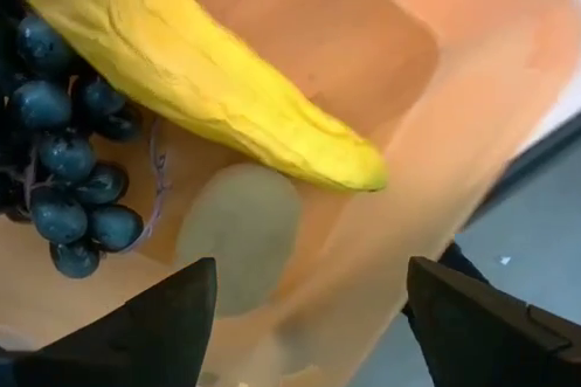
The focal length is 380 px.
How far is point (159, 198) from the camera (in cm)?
18.4
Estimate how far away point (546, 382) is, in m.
0.059
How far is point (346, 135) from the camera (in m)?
0.166
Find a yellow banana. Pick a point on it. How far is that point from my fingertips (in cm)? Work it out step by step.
Where the fingertips would meet: pixel (315, 271), depth: about 11.0 cm
Yellow banana: pixel (195, 78), depth: about 13.0 cm
Ahead = object depth - fingertip depth = 13.0 - 11.0 = 2.0 cm
Right of the fingertips: about -3.9 cm
Down from the fingertips: about -6.2 cm
Total distance = sqrt(ahead^2 + right^2 + down^2) = sqrt(2.0^2 + (-3.9)^2 + (-6.2)^2) = 7.6 cm
